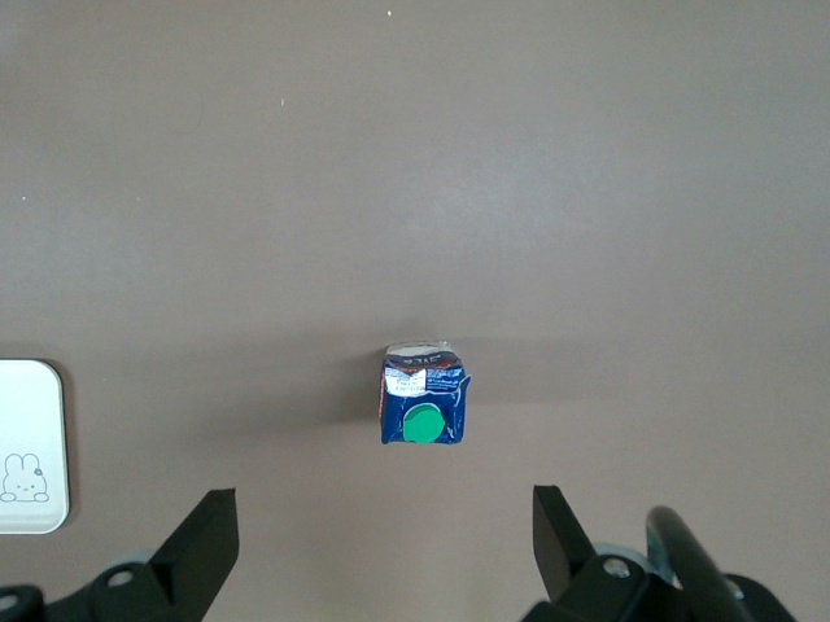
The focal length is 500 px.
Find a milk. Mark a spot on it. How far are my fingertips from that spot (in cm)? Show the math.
Where the fingertips would meet: at (385, 495), depth ~ 16.4 cm
Milk: at (424, 410), depth ~ 40.4 cm
Ahead = object depth - fingertip depth = 40.4 - 16.4 = 24.0 cm
Right of the fingertips ~ 1.6 cm
Down from the fingertips ~ 1.8 cm
Distance = sqrt(ahead**2 + right**2 + down**2) = sqrt(24.0**2 + 1.6**2 + 1.8**2) = 24.1 cm
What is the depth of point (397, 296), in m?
0.60
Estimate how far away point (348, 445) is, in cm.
62.2
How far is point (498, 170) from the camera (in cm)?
58.4
